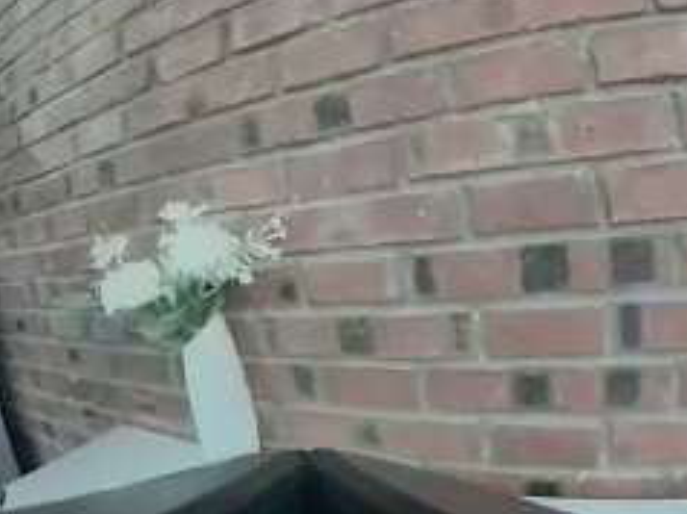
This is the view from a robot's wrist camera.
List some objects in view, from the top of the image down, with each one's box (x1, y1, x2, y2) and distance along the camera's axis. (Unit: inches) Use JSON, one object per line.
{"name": "white flower bouquet", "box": [92, 202, 286, 347], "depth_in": 16.0}
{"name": "white vase", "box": [182, 312, 260, 462], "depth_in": 18.8}

